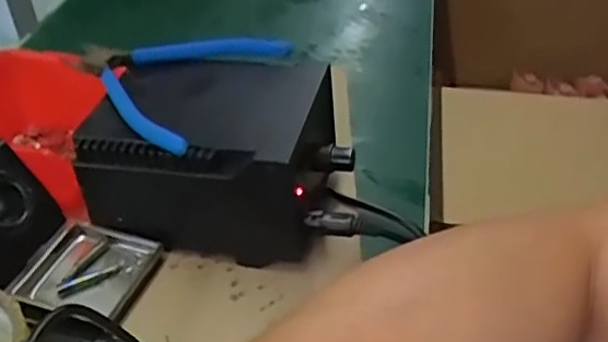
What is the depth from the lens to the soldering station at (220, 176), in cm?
42.8
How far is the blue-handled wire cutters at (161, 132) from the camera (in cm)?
42.2
